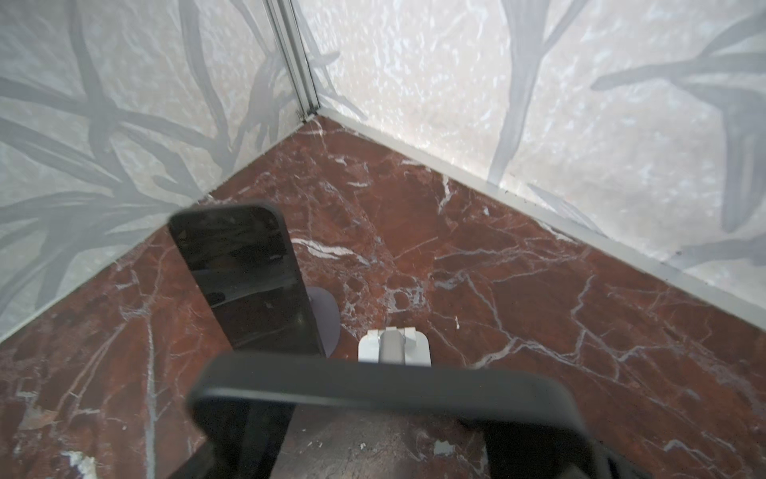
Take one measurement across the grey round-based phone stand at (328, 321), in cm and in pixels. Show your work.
Actual span ≈ 6.4 cm
Opposite edges: (319, 287), (336, 346)
Span in pixels = √((336 - 319)² + (346 - 287)²) = 61 px
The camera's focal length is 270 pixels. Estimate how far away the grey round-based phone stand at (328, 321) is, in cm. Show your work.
Depth = focal length · actual span / span in pixels = 270 · 6.4 / 61 = 28.3 cm
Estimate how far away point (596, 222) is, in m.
0.315
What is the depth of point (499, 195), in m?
0.365
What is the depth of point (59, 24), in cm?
30.0
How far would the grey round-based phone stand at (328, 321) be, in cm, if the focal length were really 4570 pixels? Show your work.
Depth = focal length · actual span / span in pixels = 4570 · 6.4 / 61 = 479.5 cm
